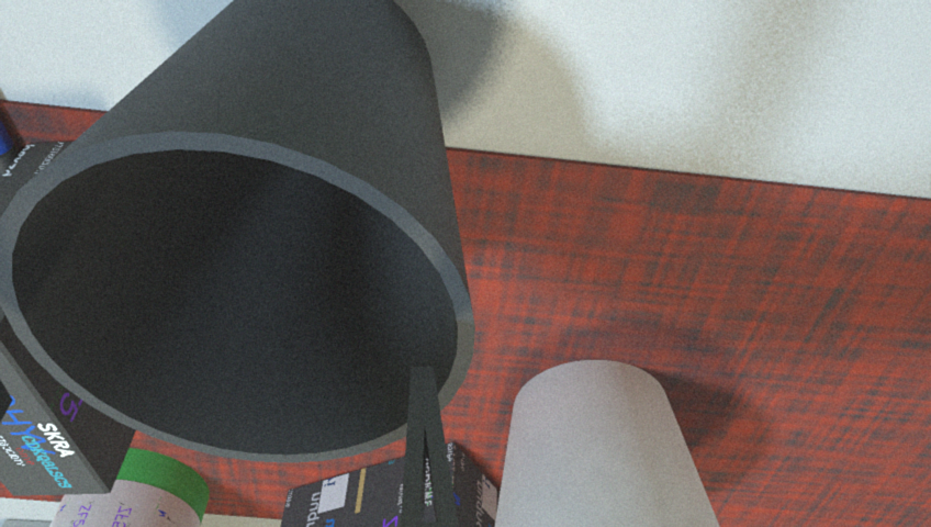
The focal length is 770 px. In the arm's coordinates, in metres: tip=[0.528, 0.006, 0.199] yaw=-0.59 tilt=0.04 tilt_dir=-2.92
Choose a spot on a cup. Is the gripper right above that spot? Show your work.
Cup: pixel (253, 248)
Where the gripper would land: (315, 75)
Offset right in the image ≈ -0.014 m
Offset up in the image ≈ -0.030 m
Image right, in the arm's axes = (cos(yaw), sin(yaw)) = (cos(-0.59), sin(-0.59)) = (0.831, -0.556)
Image up, in the arm's axes = (-sin(yaw), cos(yaw)) = (0.556, 0.831)
Move = offset right · image right + offset up · image up = -0.014 · (0.831, -0.556) + (-0.030) · (0.556, 0.831) = (-0.028, -0.017) m
Goal = tip + move = (0.528, 0.006) + (-0.028, -0.017) = (0.500, -0.011) m
Length of the move = √((-0.028)² + (-0.017)²) = 0.033 m
Lined up (within 0.02 m)? 0.033 ≥ 0.02, so no
